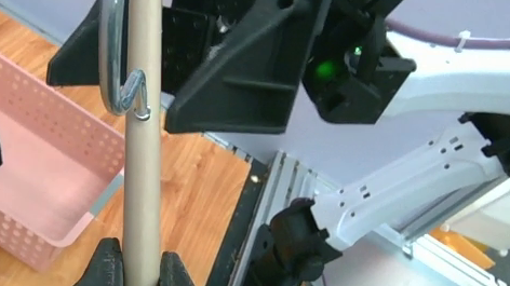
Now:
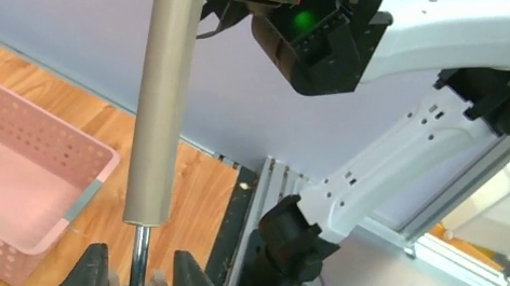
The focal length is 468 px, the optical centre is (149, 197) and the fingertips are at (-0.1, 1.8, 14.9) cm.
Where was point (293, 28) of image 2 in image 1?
[315, 78]
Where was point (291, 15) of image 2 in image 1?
[313, 67]
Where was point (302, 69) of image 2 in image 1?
[327, 110]
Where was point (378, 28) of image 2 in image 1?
[401, 74]
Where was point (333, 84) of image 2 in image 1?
[354, 117]
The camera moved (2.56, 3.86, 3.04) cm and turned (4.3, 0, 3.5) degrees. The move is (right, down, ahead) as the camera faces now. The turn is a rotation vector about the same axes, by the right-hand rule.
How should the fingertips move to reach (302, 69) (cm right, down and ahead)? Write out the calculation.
Same point in image 1: (327, 110)
Lens distortion: small
Without the rotation = (327, 110) rotated by (-4.3, 0, -3.5) degrees = (320, 135)
Parallax in y = 135 - 69 = 66 px
Pixels from centre = 135 - 197 = -62 px
Depth = (focal length × move down - pixels from centre × move ahead) / parallax = (468 × 3.86 - (-62) × 3.04) / 66 = (1806.48 - (-188.48)) / 66 = 1994.96 / 66 = 30.2 cm
Right of the camera = (x - centre x) × depth / focal length = (302 - 149) × 30.2 / 468 = 9.9 cm
Down from the camera = (y - centre y) × depth / focal length = (69 - 197) × 30.2 / 468 = -8.3 cm
From the fingertips = (right, down, depth) - fingertips = (9.9, -8.3, 30.2) - (-0.1, 1.8, 14.9) = (10.0, -10.1, 15.3) cm
Would closing now pinch that exact spot? no
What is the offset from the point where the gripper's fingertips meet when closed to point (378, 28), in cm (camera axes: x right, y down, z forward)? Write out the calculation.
Same point in image 1: (401, 74)
Lens distortion: small
Without the rotation = (401, 74) rotated by (-4.3, 0, -3.5) degrees = (390, 96)
Parallax in y = 96 - 28 = 68 px
Pixels from centre = 96 - 197 = -101 px
Depth = (focal length × move down - pixels from centre × move ahead) / parallax = (468 × 3.86 - (-101) × 3.04) / 68 = (1806.48 - (-307.04)) / 68 = 2113.52 / 68 = 31.1 cm
Right of the camera ≈ 15.4 cm
Down from the camera ≈ -11.4 cm
From the fingertips = (right, down, depth) - fingertips = (15.4, -11.4, 31.1) - (-0.1, 1.8, 14.9) = (15.5, -13.2, 16.2) cm
Would closing now pinch that exact spot? no
